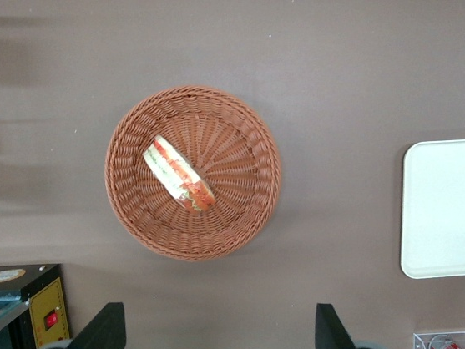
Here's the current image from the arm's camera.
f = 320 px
If this image were rotated 180 degrees, which side of the sandwich would the gripper be on, left or right?
1) right
2) left
2)
Scanning the gripper left-to-right across the camera view, does it line up with the sandwich after or before crossing where it is now?
1) after
2) before
2)
